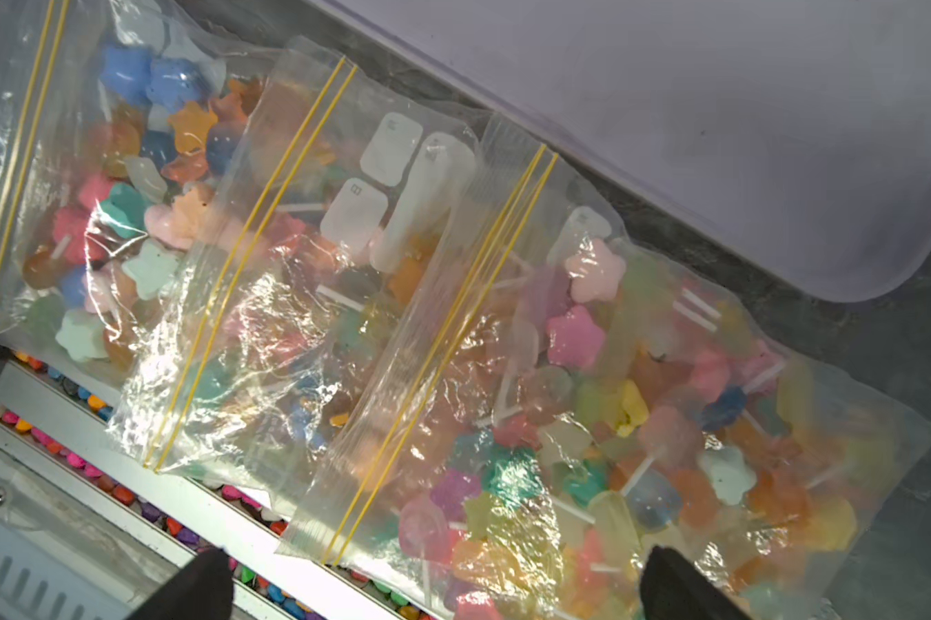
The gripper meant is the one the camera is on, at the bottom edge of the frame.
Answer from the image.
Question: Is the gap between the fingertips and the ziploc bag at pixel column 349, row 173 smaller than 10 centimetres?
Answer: No

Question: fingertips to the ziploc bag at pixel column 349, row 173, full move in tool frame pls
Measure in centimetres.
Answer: 3.5 centimetres to the left, 5.3 centimetres up, 13.0 centimetres forward

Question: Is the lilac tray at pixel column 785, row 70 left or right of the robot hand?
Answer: Right

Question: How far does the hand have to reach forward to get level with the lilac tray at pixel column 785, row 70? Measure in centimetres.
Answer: 16.1 centimetres

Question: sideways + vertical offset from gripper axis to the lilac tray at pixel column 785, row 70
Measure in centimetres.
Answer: 15.0 centimetres to the right, 8.8 centimetres up

